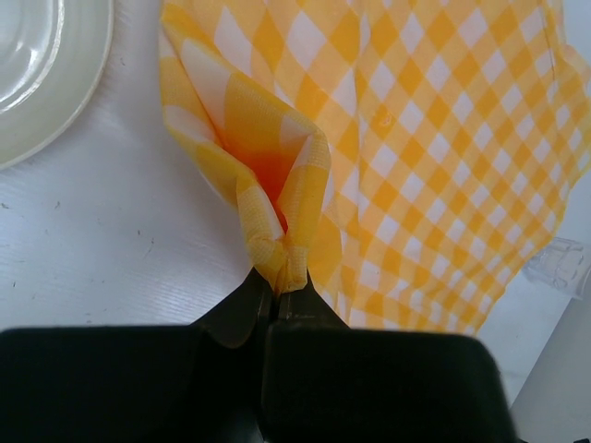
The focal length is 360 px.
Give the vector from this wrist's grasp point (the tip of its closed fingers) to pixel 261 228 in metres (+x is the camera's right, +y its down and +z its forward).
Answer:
(-0.005, -0.015, -0.032)

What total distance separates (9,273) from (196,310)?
126mm

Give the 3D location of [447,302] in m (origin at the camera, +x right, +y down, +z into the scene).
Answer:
(0.194, 0.099, 0.462)

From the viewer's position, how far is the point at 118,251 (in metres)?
0.25

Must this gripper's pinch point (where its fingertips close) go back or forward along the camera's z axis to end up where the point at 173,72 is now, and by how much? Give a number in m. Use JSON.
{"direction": "forward", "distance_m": 0.039}

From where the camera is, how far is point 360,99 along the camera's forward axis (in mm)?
290

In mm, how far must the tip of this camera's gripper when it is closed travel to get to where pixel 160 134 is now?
143

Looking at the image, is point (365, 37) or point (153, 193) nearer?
point (153, 193)

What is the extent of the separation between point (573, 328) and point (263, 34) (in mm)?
858

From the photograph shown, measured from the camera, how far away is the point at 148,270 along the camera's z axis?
0.26 metres

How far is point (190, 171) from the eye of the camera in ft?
0.83

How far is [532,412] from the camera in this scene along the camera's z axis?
2.480 ft

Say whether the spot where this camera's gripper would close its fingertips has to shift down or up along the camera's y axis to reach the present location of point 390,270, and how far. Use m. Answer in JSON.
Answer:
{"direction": "down", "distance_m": 0.031}

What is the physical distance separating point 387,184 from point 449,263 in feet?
0.54

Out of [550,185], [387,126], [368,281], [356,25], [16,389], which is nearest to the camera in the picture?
[16,389]

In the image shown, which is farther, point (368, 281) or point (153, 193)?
point (368, 281)

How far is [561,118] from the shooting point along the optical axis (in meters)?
0.45

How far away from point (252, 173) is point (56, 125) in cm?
12.8

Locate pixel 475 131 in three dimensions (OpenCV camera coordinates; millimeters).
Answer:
(190, -99, 380)

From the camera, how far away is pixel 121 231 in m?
0.24

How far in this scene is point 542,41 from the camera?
0.38 metres

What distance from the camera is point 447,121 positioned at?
13.99 inches

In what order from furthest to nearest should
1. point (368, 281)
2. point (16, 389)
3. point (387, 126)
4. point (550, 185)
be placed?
point (550, 185) > point (368, 281) > point (387, 126) > point (16, 389)

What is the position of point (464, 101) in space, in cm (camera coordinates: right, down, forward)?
(16.7, -12.2, 35.7)

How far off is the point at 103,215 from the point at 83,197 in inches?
0.66

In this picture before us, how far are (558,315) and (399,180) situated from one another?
591mm
